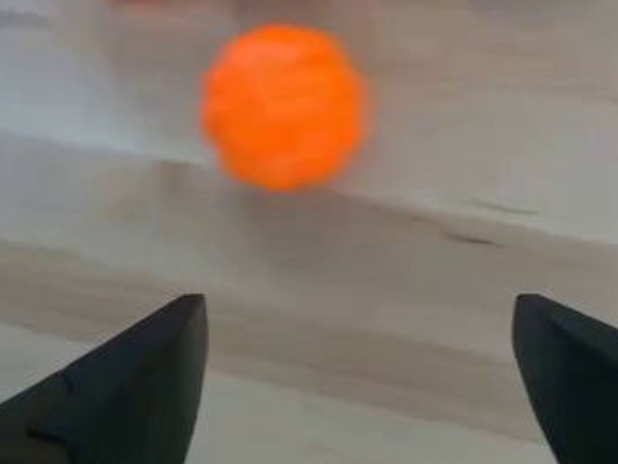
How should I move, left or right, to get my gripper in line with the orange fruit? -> left
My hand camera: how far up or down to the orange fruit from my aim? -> 1.1 in up
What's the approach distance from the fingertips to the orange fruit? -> approx. 3.0 in
